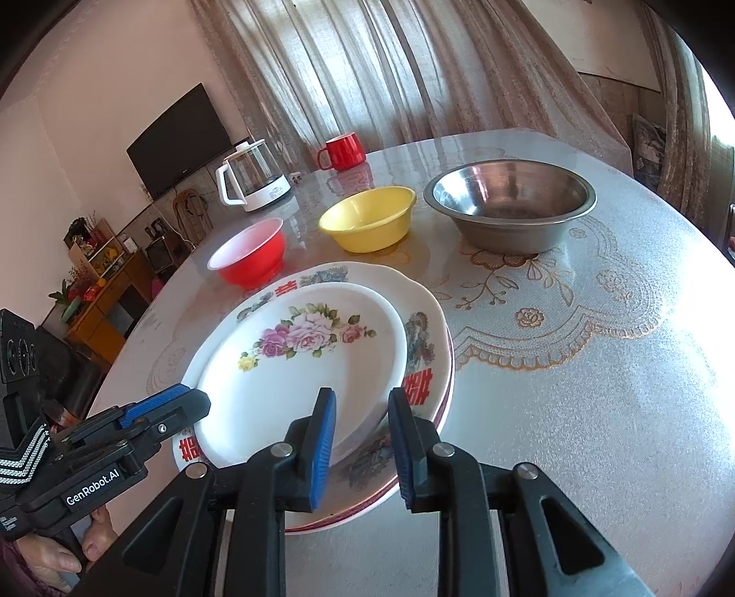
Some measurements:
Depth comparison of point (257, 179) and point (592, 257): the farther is point (257, 179).
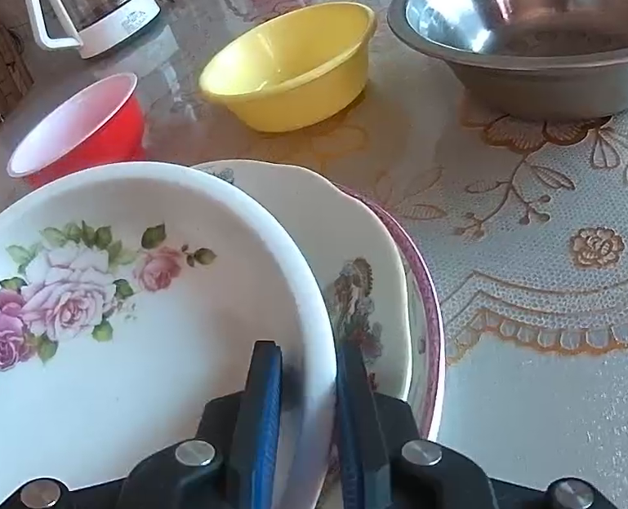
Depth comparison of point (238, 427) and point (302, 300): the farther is point (302, 300).
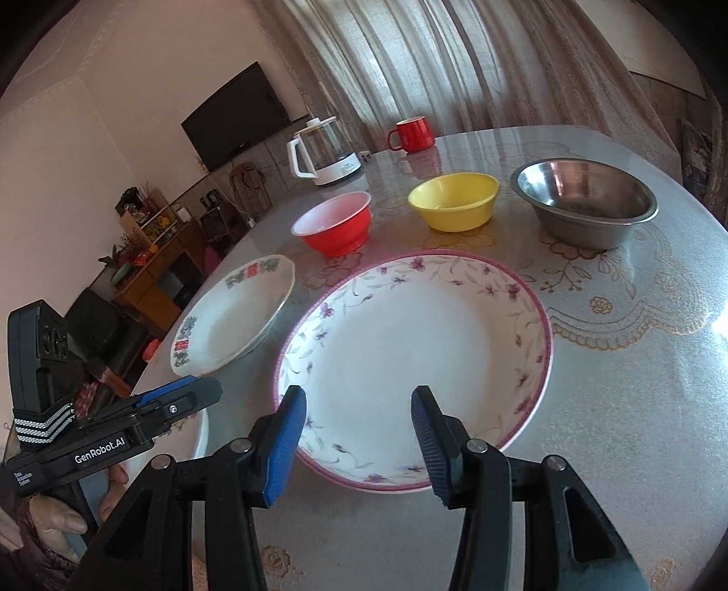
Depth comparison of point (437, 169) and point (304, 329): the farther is point (437, 169).
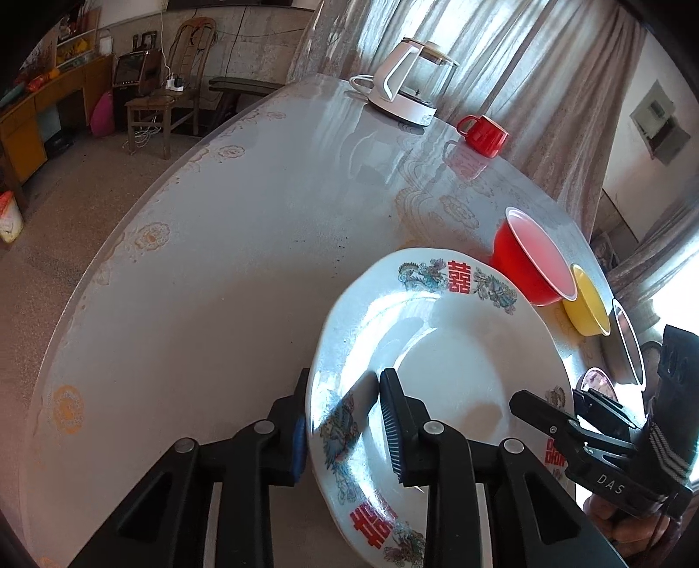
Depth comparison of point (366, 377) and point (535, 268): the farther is point (535, 268).
